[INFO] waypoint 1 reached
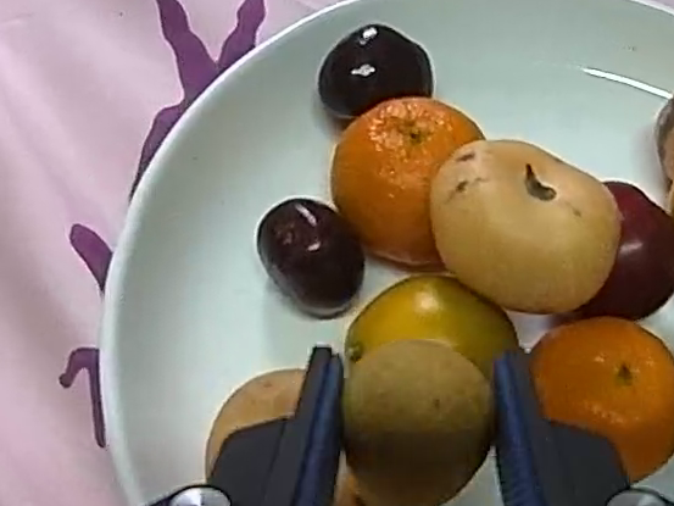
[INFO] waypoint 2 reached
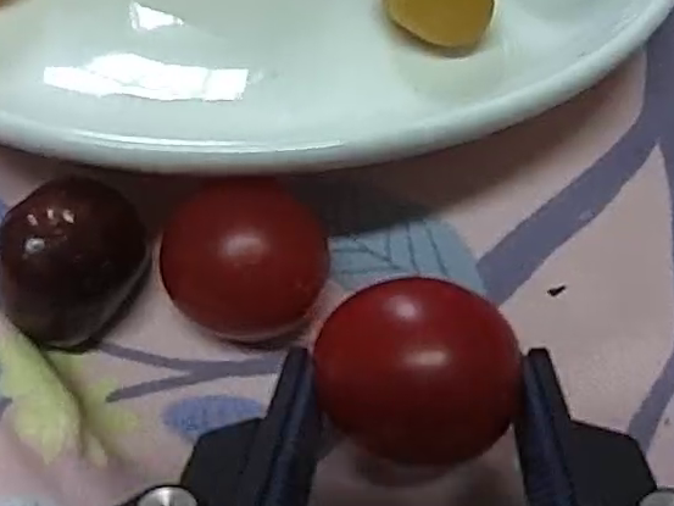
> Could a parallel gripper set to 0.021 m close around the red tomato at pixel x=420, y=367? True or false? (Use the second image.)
false
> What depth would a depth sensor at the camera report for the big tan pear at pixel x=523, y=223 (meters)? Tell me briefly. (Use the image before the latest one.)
Roughly 0.165 m.
